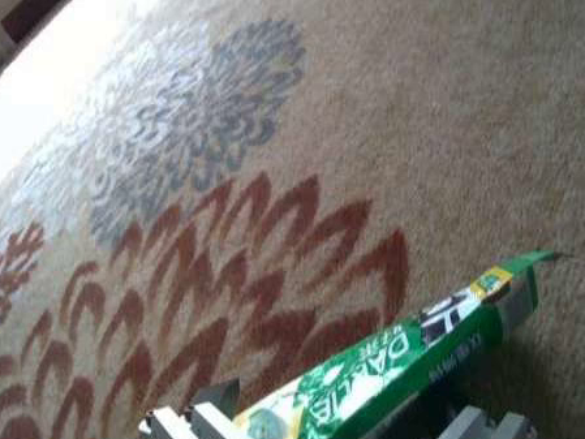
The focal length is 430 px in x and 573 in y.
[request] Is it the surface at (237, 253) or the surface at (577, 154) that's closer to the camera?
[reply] surface at (577, 154)
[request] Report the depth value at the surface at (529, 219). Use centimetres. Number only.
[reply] 22.6
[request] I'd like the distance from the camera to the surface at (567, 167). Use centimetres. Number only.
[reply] 23.1
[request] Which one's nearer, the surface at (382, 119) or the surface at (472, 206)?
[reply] surface at (472, 206)
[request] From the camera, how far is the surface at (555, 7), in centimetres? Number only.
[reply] 30.6
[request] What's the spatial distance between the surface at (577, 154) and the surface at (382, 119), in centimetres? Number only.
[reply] 14.3
